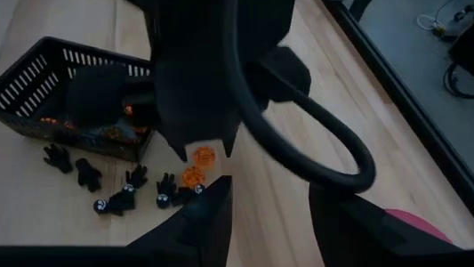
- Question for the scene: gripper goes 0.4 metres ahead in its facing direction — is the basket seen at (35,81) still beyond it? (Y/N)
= N
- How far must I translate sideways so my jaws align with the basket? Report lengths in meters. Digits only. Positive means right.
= -0.224
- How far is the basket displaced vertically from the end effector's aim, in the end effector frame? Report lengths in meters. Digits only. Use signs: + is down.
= -0.007
